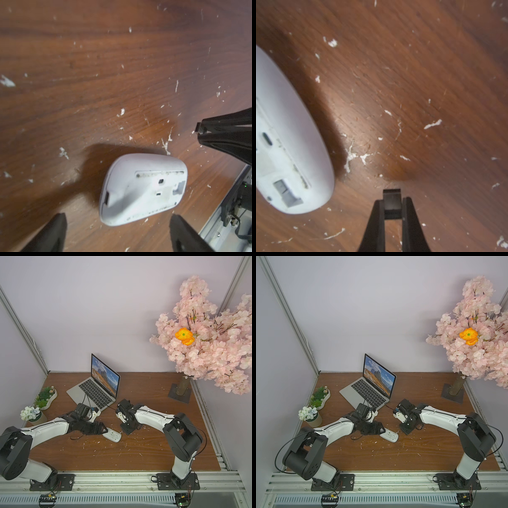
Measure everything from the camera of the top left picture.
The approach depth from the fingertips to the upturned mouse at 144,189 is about 1.0 inches.
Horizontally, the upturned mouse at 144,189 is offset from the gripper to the right.
